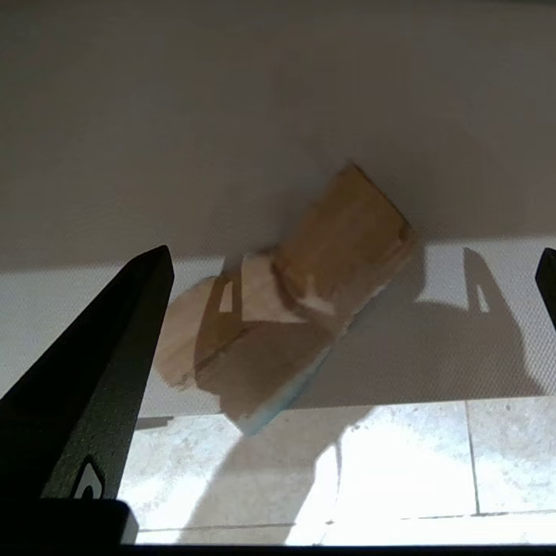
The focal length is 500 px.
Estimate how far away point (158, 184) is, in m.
0.216
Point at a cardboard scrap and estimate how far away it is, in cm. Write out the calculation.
Position in the image: (297, 301)
Opposite edges: (244, 255), (330, 347)
Span in pixels = sqrt((330 - 244)**2 + (347 - 255)**2) = 126 px
Actual span ~ 5.2 cm
Depth = focal length * actual span / span in pixels = 500 * 5.2 / 126 = 20.6 cm
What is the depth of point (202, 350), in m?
0.198
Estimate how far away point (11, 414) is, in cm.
7.2
